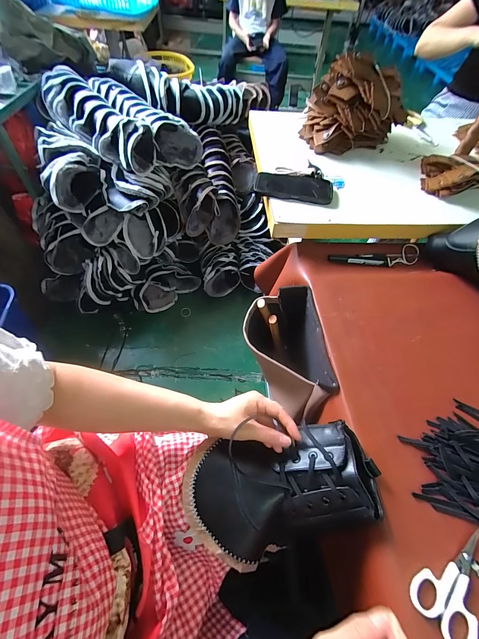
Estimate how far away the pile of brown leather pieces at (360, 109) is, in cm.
73.8
